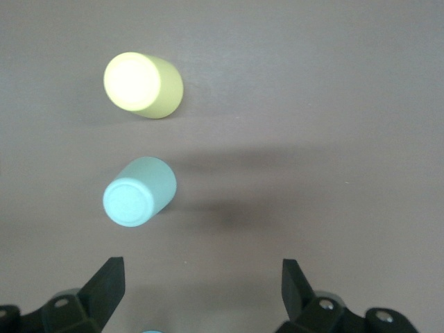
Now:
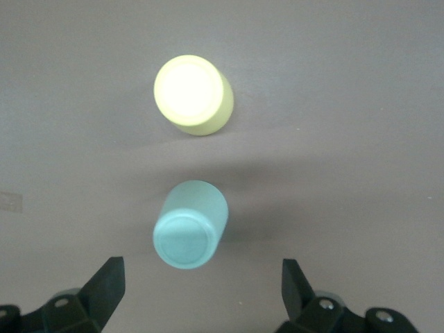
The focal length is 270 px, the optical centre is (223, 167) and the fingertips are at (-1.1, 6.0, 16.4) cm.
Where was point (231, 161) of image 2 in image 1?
[180, 142]
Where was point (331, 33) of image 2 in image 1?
[269, 35]
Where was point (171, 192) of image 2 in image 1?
[127, 165]
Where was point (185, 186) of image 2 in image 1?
[139, 162]
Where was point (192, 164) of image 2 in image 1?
[147, 143]
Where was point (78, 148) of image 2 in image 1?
[48, 124]
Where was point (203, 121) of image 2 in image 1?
[145, 107]
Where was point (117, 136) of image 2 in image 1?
[82, 115]
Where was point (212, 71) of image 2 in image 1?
[150, 66]
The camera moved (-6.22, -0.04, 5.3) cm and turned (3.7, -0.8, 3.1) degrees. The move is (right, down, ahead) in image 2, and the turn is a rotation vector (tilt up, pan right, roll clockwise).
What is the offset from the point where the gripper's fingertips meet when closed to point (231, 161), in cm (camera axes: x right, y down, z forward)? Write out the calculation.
Same point in image 1: (180, 142)
Lens distortion: small
Corrected for the turn = (180, 142) rotated by (-3.7, 0.8, -3.1) degrees = (183, 162)
Shift in x = 183 - 231 = -48 px
Pixels from centre = 183 - 223 = -40 px
Depth = (focal length * move right - pixels from centre * move ahead) / shift = (270 * (-6.22) - (-40) * 5.3) / (-48) = (-1679.4 - (-212)) / (-48) = -1467.4 / (-48) = 30.6 cm
Right of the camera = (x - centre x) * depth / focal length = (231 - 223) * 30.6 / 270 = 0.9 cm
Down from the camera = (y - centre y) * depth / focal length = (161 - 167) * 30.6 / 270 = -0.7 cm
Offset = (right, down, depth) - fingertips = (0.9, -0.7, 30.6) - (-1.1, 6.0, 16.4) = (2.0, -6.7, 14.2) cm
Is that point where the fingertips would close? no
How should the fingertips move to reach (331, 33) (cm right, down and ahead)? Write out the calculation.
Same point in image 1: (269, 35)
Lens distortion: small
Corrected for the turn = (269, 35) rotated by (-3.7, 0.8, -3.1) degrees = (265, 53)
Shift in x = 265 - 331 = -66 px
Pixels from centre = 265 - 223 = 42 px
Depth = (focal length * move right - pixels from centre * move ahead) / shift = (270 * (-6.22) - 42 * 5.3) / (-66) = (-1679.4 - 222.6) / (-66) = -1902 / (-66) = 28.8 cm
Right of the camera: about 11.6 cm
Down from the camera: about -14.5 cm
Offset = (right, down, depth) - fingertips = (11.6, -14.5, 28.8) - (-1.1, 6.0, 16.4) = (12.7, -20.5, 12.4) cm
Is that point where the fingertips would close? no
